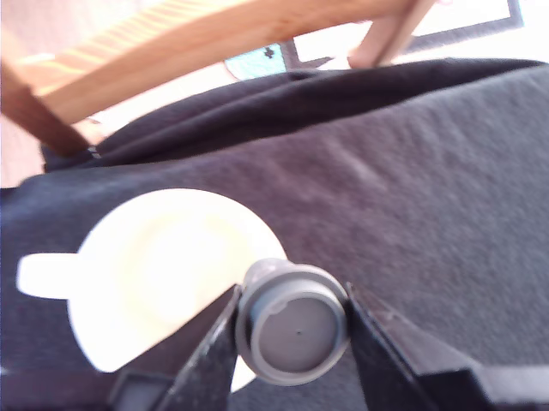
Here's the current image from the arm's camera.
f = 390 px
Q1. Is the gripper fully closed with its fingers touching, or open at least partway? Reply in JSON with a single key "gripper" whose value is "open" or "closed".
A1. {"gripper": "open"}

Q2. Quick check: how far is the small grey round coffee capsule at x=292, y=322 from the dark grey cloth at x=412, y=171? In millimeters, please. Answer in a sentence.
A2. In the real scene, the small grey round coffee capsule at x=292, y=322 and the dark grey cloth at x=412, y=171 are separated by 186 millimetres, point to point.

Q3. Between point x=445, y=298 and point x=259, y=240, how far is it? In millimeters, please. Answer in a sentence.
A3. Taking depth into account, point x=259, y=240 and point x=445, y=298 are 137 millimetres apart.

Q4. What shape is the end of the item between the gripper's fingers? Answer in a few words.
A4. Round

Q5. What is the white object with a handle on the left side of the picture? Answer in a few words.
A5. A white cup

